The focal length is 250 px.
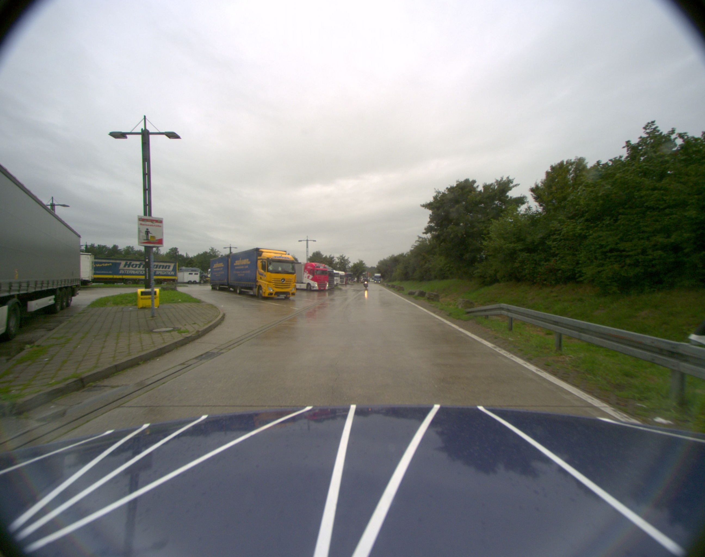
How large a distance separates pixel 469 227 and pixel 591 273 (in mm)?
11564

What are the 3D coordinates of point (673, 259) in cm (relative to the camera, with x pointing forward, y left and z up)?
(626, -809, 55)

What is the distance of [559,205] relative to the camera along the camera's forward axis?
40.0ft

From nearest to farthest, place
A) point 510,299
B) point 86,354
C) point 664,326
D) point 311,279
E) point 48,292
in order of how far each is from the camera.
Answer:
1. point 86,354
2. point 664,326
3. point 48,292
4. point 510,299
5. point 311,279

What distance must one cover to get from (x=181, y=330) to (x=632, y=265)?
13.4 metres

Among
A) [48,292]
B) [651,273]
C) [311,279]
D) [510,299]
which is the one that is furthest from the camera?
[311,279]

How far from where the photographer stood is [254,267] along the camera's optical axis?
20.1 meters

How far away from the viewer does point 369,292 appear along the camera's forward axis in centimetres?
3098

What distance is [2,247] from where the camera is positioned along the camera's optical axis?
5.54 m

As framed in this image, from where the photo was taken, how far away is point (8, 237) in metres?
5.86

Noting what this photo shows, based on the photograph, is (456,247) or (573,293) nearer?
(573,293)

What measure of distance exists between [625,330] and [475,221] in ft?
44.2

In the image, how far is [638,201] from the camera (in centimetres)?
713

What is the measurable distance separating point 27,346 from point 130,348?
3013 millimetres

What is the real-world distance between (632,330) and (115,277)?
160 ft

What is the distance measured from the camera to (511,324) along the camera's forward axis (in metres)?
6.47

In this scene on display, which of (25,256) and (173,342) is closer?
(173,342)

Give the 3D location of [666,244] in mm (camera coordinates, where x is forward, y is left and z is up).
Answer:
(6247, -7899, 936)

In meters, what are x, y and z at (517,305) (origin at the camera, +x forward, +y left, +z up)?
(11.51, -7.60, -1.11)

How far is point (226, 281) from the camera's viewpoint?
1045 inches

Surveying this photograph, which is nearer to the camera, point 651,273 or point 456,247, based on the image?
point 651,273

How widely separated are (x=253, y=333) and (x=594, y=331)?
9.99 meters

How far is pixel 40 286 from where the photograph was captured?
789cm
